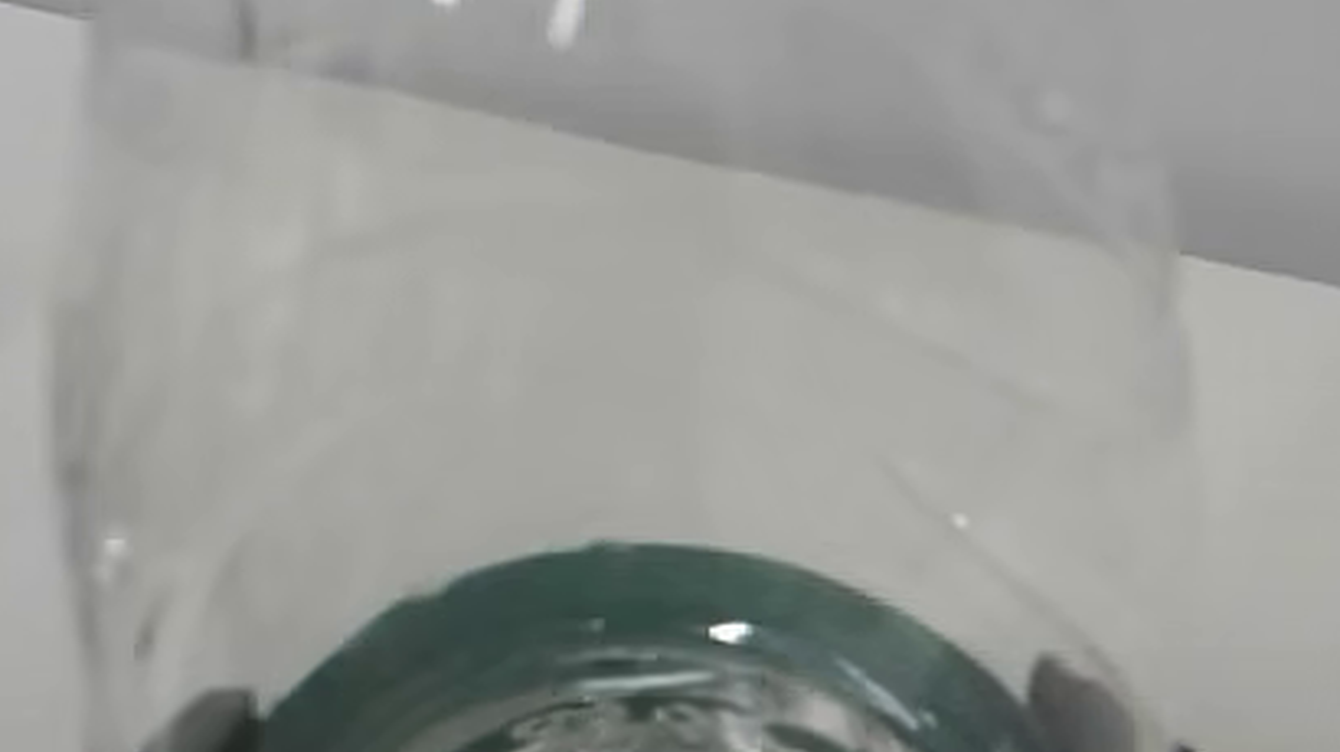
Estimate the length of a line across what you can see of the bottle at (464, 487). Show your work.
True span ≈ 19.5 cm
Edges: (67, 487), (1181, 487)
Span in the image = 1181 − 67 = 1114 px
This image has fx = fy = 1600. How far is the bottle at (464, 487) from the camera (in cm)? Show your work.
Depth = focal length × true span ÷ span in the image = 1600 × 19.5 ÷ 1114 = 28.0 cm
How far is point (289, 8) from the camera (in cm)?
41.1
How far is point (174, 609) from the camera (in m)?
0.264
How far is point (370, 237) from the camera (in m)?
0.353
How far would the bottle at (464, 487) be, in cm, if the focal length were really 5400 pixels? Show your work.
Depth = focal length × true span ÷ span in the image = 5400 × 19.5 ÷ 1114 = 94.5 cm
